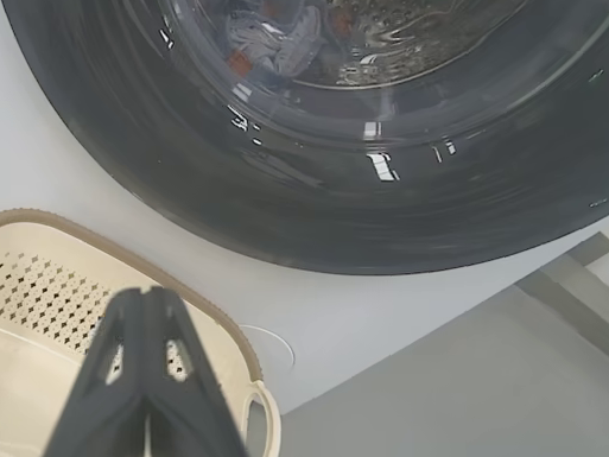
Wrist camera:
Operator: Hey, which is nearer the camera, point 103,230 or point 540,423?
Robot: Point 103,230
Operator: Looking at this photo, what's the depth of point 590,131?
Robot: 40.1 centimeters
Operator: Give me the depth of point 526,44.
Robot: 41.1 centimeters
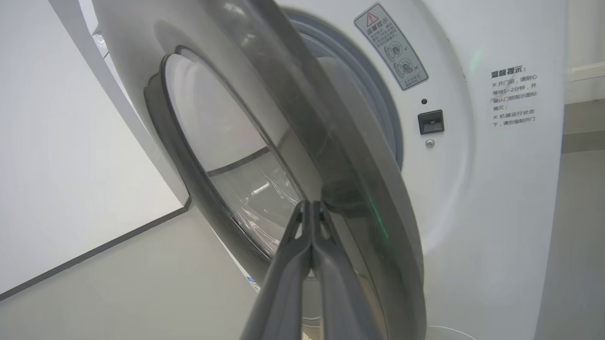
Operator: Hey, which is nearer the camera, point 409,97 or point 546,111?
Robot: Point 546,111
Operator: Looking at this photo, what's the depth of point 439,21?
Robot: 16.3 centimeters
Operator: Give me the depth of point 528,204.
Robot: 19.2 centimeters
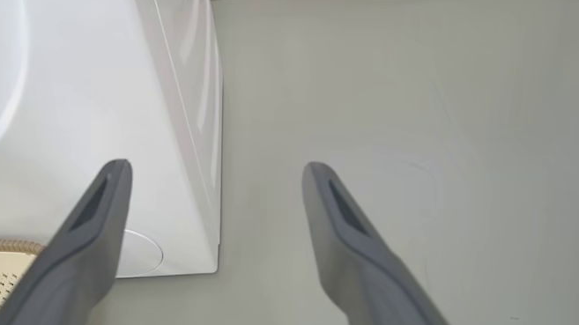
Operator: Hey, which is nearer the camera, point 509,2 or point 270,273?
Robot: Point 270,273
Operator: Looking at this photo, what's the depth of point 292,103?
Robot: 67.8 centimeters
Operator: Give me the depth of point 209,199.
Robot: 46.1 centimeters
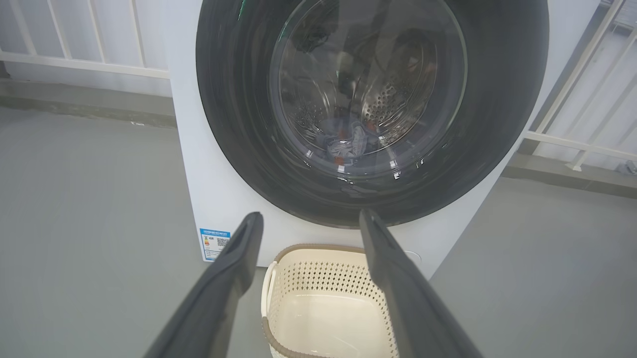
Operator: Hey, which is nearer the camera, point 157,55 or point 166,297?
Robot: Point 166,297
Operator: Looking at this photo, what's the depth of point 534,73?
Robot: 30.3 centimeters
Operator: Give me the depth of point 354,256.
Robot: 51.7 centimeters
